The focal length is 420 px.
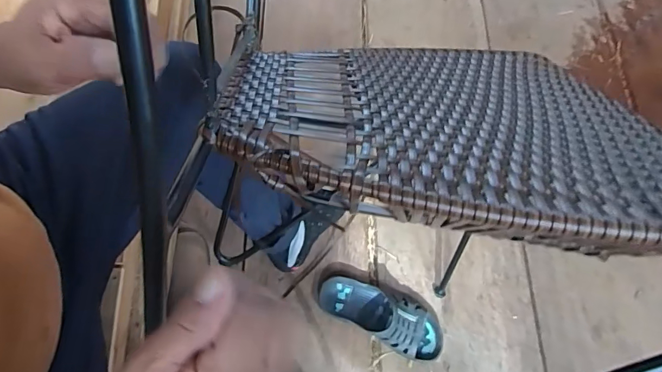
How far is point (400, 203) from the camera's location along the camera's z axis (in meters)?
0.27

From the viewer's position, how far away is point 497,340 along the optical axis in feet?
2.67

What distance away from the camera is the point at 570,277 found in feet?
2.90

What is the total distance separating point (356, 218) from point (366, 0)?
638 millimetres

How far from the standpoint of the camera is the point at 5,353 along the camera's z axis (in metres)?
0.30

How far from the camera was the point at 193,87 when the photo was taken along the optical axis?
527 millimetres

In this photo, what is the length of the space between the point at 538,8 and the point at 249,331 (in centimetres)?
127.4

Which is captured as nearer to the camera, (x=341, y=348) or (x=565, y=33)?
(x=341, y=348)

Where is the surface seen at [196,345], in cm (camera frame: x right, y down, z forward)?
(-5.9, 7.0, 17.9)

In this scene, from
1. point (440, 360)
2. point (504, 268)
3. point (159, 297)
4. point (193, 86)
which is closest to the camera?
point (159, 297)

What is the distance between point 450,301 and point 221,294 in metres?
0.74

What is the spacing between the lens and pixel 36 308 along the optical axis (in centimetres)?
33.4

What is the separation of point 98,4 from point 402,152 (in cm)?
21.4

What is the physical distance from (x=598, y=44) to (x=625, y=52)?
6.7 centimetres

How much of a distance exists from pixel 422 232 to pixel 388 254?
92 mm

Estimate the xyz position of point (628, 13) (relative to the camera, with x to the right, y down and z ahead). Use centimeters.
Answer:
(78.1, -45.3, 117.4)

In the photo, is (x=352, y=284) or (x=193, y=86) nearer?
(x=193, y=86)

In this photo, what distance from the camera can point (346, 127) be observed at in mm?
331

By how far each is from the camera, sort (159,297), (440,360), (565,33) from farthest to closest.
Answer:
(565,33), (440,360), (159,297)

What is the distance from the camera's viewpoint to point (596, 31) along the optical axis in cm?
115.0

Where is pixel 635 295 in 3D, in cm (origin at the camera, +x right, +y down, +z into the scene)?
(62.1, 22.5, 89.1)

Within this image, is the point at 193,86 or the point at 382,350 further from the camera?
the point at 382,350

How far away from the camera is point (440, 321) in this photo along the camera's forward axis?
2.713 ft
